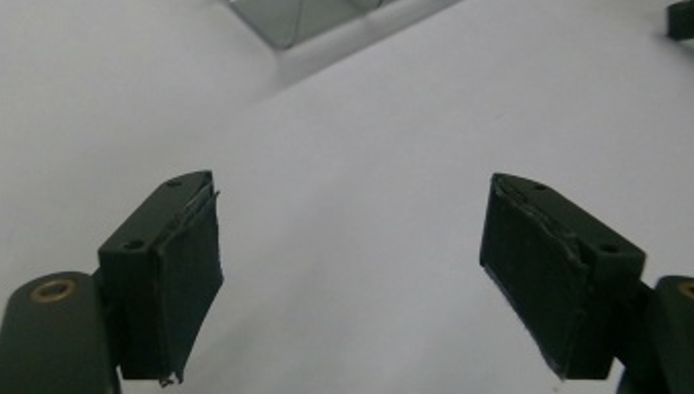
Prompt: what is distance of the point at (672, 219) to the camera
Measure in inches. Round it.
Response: 9 inches

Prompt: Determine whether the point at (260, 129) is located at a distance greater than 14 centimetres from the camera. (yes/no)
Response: yes

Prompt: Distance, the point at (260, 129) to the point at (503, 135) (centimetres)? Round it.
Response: 12 centimetres

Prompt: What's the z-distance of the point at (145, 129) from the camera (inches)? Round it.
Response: 7 inches

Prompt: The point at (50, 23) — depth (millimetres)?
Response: 194 millimetres

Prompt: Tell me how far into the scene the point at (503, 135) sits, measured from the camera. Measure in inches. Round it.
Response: 9 inches

